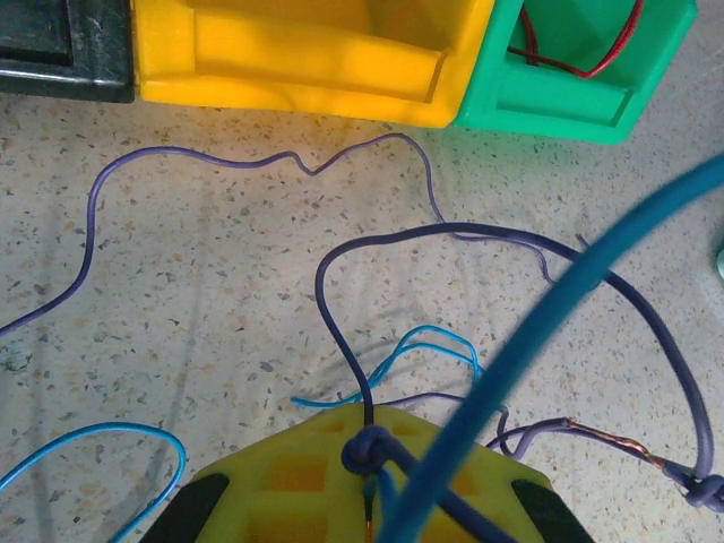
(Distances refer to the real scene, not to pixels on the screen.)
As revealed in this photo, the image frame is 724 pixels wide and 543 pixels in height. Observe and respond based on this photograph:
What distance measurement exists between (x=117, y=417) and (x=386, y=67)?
149 mm

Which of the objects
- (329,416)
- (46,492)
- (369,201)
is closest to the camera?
(329,416)

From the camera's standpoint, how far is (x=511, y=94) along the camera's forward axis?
191 mm

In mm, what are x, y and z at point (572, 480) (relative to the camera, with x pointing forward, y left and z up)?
(198, -96, -95)

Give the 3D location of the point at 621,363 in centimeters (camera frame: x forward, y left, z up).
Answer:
(23.3, -13.9, -5.0)

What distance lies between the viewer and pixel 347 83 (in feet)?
0.523

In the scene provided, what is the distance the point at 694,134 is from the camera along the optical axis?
34.2 cm

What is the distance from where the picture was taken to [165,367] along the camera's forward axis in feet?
0.458

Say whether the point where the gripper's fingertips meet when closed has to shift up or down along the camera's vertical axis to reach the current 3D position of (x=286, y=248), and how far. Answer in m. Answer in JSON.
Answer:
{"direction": "up", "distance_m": 0.043}

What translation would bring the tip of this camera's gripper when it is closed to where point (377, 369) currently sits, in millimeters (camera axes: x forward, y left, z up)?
(77, -5, -4)

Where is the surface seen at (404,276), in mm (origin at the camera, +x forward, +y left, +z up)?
(189, -18, -2)

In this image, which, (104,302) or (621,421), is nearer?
(104,302)

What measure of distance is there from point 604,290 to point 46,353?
0.256 m

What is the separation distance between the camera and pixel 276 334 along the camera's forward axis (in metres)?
0.158

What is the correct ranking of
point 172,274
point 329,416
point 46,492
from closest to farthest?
point 329,416 < point 46,492 < point 172,274

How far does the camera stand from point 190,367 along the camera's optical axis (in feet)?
0.469

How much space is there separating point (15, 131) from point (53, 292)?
0.054 m

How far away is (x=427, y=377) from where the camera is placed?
180 millimetres

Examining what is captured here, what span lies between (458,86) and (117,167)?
13.1 cm

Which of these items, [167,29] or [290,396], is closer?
[167,29]

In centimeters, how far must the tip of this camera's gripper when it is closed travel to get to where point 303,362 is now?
7.0

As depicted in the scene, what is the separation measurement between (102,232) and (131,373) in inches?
1.85

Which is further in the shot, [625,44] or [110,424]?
[625,44]

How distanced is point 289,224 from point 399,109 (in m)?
0.062

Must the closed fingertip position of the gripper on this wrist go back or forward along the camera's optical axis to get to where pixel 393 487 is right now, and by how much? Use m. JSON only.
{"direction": "back", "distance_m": 0.031}

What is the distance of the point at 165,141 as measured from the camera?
0.523 ft

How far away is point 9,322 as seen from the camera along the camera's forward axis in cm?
12.5
